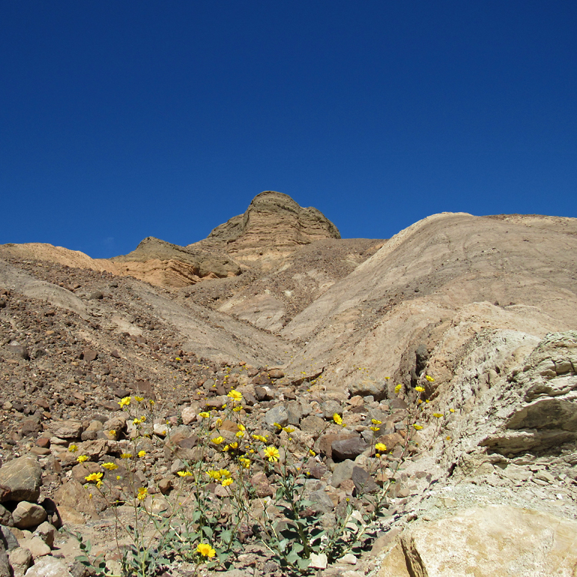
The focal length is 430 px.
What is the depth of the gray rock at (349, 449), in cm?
428.5
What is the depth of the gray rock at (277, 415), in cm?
549.2
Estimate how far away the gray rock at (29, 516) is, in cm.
343.9
